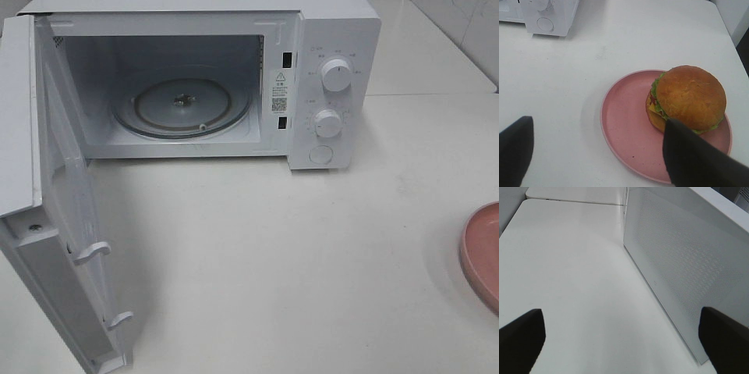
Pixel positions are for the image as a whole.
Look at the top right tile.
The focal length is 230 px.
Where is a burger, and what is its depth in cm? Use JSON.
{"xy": [689, 94], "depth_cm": 33.2}
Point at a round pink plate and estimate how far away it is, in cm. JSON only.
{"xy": [626, 123], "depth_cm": 39.7}
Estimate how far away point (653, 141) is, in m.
0.379
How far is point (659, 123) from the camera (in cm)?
37.3
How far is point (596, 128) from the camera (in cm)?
39.6
